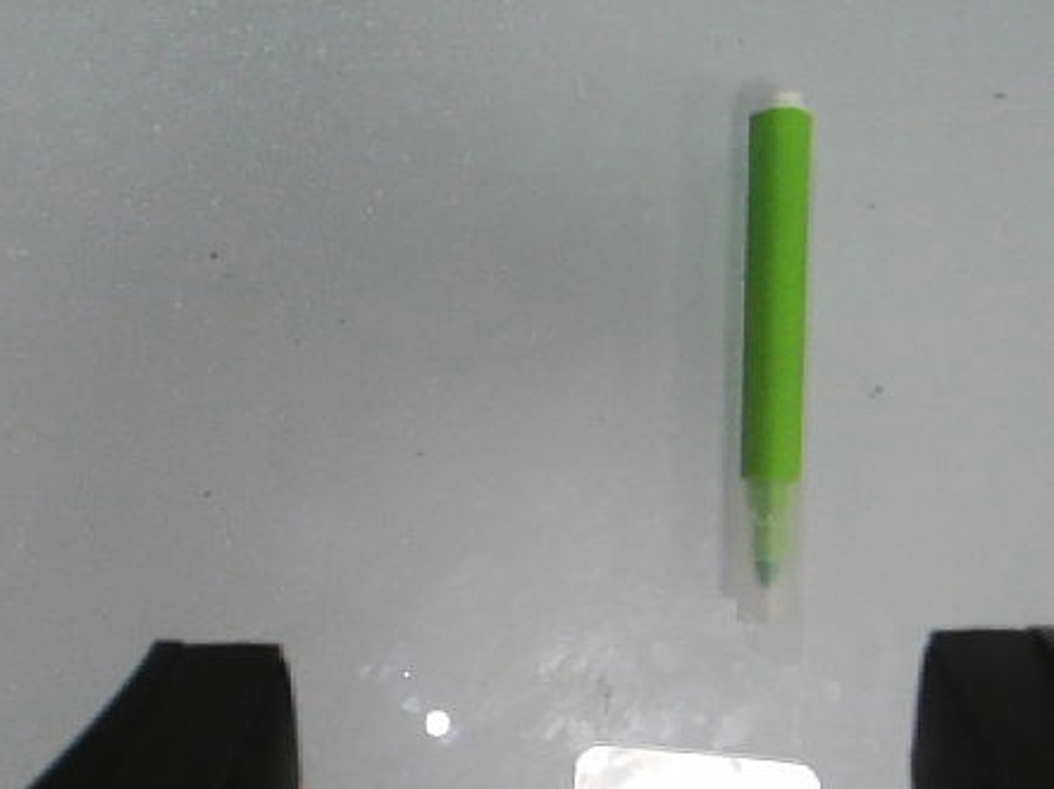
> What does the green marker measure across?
About 16 millimetres.
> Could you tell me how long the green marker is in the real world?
About 123 millimetres.
